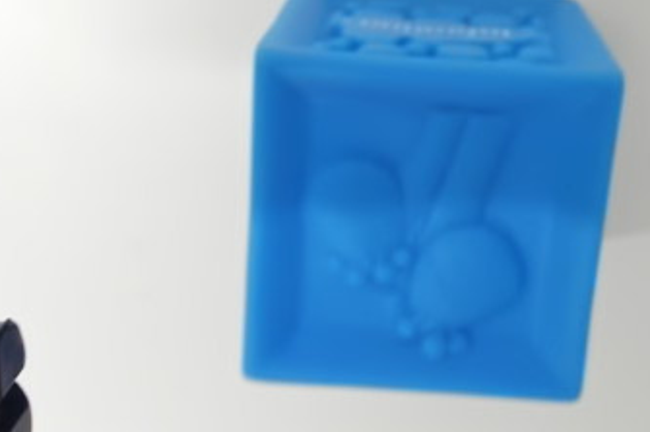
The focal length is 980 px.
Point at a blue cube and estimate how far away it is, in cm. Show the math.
Position in the image: (435, 124)
Edges: (252, 177), (606, 201)
Apparent span = √((606 - 252)² + (201 - 177)²) = 355 px
True span ≈ 5.4 cm
Distance = focal length · true span / apparent span = 980 · 5.4 / 355 = 14.9 cm
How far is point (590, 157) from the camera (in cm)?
14.9
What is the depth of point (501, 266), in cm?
15.5
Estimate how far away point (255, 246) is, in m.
0.153
